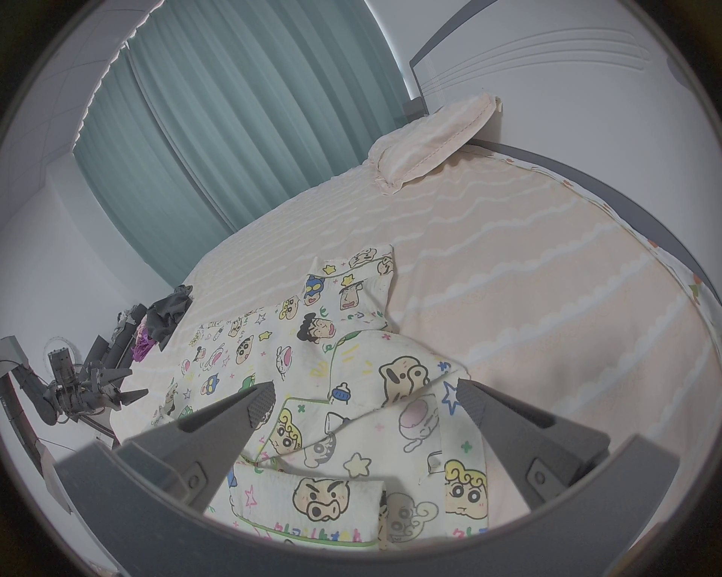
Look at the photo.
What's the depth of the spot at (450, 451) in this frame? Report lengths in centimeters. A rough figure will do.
~11 cm.
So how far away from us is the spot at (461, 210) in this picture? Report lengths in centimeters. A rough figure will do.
~30 cm.
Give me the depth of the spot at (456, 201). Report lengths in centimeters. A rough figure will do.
~33 cm.
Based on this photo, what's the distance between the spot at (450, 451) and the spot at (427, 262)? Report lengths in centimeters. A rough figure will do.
~21 cm.
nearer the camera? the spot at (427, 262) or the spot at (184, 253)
The spot at (427, 262).
